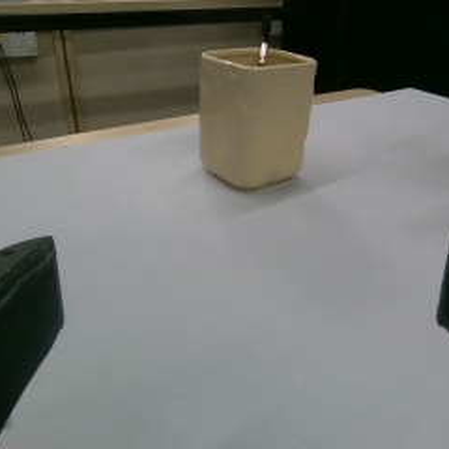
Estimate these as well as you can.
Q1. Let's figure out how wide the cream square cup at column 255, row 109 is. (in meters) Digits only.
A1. 0.096

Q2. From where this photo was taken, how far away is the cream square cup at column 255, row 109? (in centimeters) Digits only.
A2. 32.3

